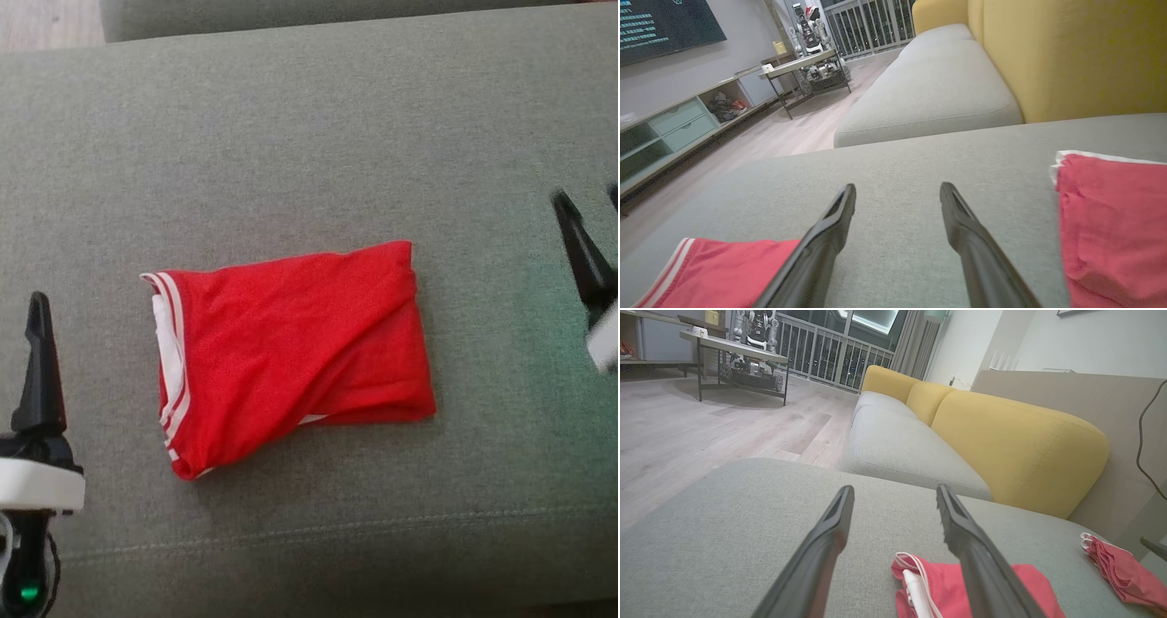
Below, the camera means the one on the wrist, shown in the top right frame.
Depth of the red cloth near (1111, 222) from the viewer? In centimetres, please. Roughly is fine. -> 15 centimetres
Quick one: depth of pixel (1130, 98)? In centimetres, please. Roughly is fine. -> 37 centimetres
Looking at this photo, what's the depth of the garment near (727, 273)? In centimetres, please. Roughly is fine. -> 21 centimetres
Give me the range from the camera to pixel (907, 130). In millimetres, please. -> 578 millimetres
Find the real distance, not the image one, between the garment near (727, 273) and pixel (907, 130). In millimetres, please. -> 464 millimetres
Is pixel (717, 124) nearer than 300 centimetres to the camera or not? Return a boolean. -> true
